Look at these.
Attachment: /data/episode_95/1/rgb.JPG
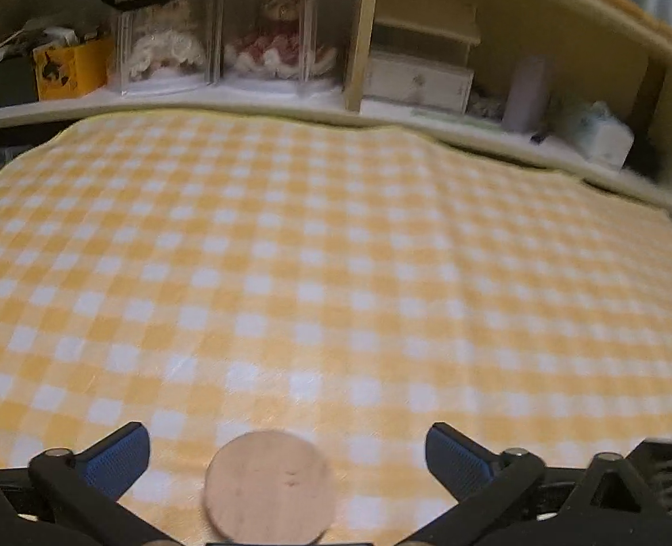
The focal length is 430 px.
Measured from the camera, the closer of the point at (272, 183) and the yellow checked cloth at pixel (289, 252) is the yellow checked cloth at pixel (289, 252).
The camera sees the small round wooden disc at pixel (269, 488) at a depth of 19.4 cm.
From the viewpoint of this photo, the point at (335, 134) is 51.7 cm away.
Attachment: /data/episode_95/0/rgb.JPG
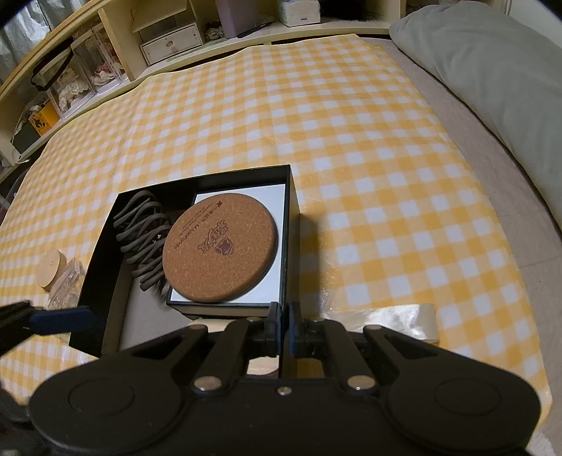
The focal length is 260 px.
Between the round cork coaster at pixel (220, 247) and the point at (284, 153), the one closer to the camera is the round cork coaster at pixel (220, 247).
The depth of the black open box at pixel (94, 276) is 20.6 cm.
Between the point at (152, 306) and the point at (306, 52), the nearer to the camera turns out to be the point at (152, 306).
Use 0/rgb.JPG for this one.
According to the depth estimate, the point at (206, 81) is 43.7 cm from the camera.
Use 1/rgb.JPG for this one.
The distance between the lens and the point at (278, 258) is 34.1 cm.
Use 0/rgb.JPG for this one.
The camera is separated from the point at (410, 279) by 21.5 cm.
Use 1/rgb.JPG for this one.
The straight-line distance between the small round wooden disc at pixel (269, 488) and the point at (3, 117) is 69.1 cm.
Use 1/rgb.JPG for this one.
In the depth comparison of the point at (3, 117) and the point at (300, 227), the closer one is the point at (300, 227).
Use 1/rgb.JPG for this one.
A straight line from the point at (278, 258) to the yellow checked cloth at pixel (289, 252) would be 1.2 cm long.
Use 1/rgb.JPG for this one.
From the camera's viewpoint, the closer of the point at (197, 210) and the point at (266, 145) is the point at (197, 210).
